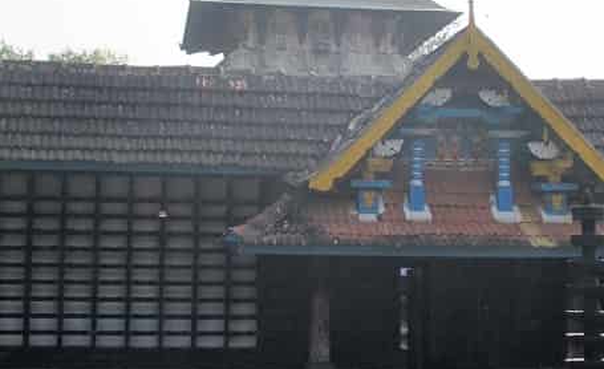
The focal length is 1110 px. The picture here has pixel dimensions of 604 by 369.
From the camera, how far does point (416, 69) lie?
13.1 metres

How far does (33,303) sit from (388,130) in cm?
468

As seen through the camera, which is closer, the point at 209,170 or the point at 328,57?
the point at 209,170

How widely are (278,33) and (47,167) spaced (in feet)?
52.7

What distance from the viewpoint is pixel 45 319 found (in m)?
13.3

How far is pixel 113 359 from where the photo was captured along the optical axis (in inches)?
523

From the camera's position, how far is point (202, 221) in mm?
13614

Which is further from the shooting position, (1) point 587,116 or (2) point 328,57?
(2) point 328,57

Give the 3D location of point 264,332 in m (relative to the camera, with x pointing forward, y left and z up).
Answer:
(13.57, 0.45, -1.80)

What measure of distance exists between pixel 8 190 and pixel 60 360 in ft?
6.96

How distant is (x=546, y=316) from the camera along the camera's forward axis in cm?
1399

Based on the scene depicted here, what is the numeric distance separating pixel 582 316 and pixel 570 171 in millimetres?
3984

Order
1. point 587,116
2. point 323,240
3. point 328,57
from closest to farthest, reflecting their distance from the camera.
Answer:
point 323,240 → point 587,116 → point 328,57

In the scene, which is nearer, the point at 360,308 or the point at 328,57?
the point at 360,308

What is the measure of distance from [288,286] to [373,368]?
1445 millimetres

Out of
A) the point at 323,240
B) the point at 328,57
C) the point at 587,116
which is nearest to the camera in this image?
the point at 323,240

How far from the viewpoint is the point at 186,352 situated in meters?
13.4

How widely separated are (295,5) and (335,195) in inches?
626

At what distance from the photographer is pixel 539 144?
1292cm

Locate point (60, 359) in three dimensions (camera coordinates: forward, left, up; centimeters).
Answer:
(1322, 286, -206)

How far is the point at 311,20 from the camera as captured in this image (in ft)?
93.5

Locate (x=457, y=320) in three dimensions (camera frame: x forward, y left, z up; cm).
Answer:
(1417, -198, -173)

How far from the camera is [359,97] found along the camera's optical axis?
47.6ft
